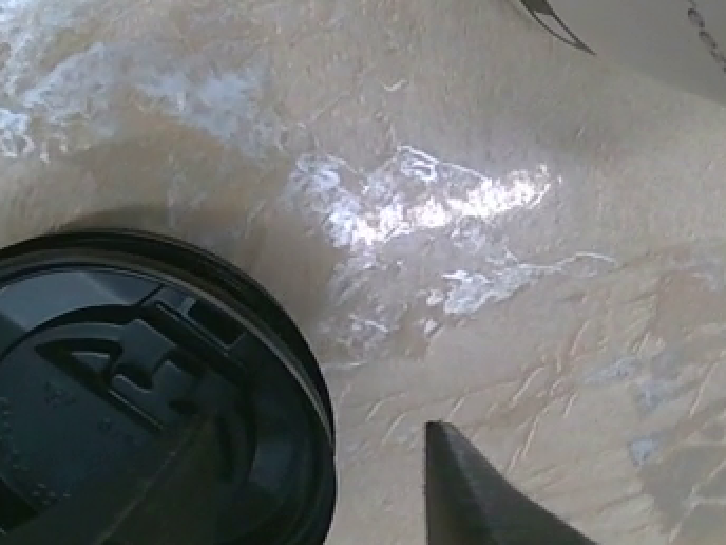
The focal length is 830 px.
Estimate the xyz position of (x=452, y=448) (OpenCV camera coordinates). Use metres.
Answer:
(0.014, 0.027, 0.125)

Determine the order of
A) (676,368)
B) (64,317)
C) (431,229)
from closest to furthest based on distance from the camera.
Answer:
1. (64,317)
2. (431,229)
3. (676,368)

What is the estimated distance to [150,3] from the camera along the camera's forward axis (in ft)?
0.542

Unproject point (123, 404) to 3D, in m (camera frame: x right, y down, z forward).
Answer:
(-0.050, 0.028, 0.172)

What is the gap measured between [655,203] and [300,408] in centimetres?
9.9

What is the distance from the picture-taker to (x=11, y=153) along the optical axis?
6.65 inches

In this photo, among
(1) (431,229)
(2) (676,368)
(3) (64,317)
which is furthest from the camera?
(2) (676,368)

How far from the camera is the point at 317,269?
18.9 cm

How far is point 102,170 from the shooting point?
0.173 meters

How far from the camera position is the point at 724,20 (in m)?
0.086

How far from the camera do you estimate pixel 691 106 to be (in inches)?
7.61

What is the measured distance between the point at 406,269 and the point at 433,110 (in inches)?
1.44

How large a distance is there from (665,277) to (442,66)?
79 millimetres

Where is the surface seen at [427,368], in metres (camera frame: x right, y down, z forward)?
(0.016, 0.024, 0.202)

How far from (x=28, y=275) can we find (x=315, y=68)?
0.072m

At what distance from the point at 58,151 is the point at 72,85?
1.4cm

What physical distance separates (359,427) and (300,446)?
1.19 inches

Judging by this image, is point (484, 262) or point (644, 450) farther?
point (644, 450)

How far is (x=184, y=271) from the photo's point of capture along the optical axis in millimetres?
160

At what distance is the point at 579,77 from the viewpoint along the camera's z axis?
18.6 cm

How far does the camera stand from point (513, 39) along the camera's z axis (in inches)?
7.13

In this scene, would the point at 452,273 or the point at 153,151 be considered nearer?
the point at 153,151
